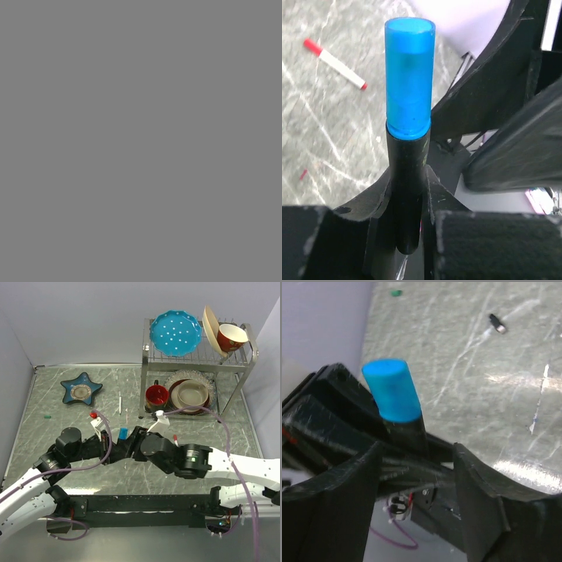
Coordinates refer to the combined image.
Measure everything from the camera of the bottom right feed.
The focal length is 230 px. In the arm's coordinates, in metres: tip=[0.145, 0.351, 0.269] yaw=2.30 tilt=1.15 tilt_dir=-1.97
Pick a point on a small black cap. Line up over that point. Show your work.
Small black cap: pixel (498, 325)
Going straight down, the gripper lands at: (446, 448)
Offset right in the image ≈ -0.056 m (measured parallel to the ground, though from here the point appears right of the landing spot)
Offset up in the image ≈ 0.199 m
Image right, in the arm's axes = (cos(yaw), sin(yaw)) = (cos(2.30), sin(2.30)) = (-0.666, 0.746)
Image up, in the arm's axes = (-sin(yaw), cos(yaw)) = (-0.746, -0.666)
Move = offset right × image right + offset up × image up = -0.056 × (-0.666, 0.746) + 0.199 × (-0.746, -0.666) = (-0.111, -0.174) m
Goal = tip + move = (0.145, 0.351) + (-0.111, -0.174) = (0.034, 0.177) m
Length of the move = √((-0.111)² + (-0.174)²) = 0.206 m
Lined up before the move (within 0.02 m)? 0.206 ≥ 0.02, so no
